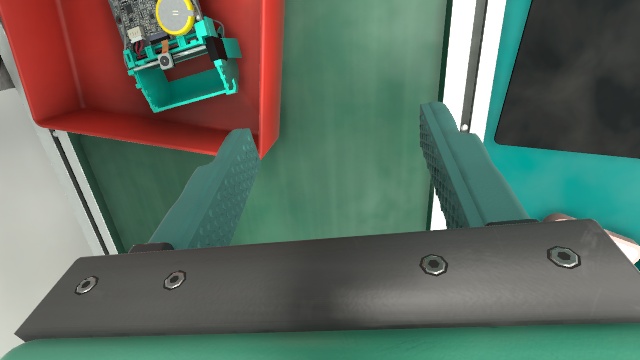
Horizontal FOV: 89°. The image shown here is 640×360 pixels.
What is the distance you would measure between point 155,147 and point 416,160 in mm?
217

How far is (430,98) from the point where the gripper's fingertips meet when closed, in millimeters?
111

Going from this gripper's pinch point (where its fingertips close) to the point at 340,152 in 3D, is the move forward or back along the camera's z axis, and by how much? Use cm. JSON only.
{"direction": "forward", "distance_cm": 10.7}

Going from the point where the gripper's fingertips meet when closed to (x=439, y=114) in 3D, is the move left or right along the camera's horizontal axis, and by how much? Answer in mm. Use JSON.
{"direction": "right", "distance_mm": 39}

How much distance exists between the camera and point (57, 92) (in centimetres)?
24.8

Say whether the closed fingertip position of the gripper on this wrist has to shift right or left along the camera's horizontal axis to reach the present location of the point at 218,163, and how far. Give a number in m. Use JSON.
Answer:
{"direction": "left", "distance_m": 0.046}

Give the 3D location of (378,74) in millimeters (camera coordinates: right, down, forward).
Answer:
(40, -73, 228)

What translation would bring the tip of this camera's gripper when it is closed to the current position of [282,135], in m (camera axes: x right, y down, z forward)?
(-0.036, -0.015, 0.108)

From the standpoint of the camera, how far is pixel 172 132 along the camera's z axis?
0.809 feet

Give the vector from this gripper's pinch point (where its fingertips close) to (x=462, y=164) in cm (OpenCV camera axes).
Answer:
(3.6, 1.6, -5.2)

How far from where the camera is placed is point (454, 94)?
0.218 metres

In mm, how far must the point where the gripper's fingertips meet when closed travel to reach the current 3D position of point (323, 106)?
99

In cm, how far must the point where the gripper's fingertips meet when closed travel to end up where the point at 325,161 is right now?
11.3

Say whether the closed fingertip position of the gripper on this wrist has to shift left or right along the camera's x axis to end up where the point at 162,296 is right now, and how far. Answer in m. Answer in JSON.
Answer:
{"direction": "left", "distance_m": 0.037}

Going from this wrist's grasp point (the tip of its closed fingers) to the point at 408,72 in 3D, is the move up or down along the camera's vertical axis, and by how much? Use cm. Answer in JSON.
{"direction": "up", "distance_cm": 5.3}

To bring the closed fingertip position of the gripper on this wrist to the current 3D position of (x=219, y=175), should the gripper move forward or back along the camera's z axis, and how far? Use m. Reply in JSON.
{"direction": "back", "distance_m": 0.029}

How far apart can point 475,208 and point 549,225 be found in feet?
0.081

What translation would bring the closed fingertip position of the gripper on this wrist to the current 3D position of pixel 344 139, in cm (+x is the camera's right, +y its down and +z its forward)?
(1.2, -1.1, 10.2)

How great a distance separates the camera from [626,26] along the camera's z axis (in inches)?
7.46

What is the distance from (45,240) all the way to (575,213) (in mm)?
561
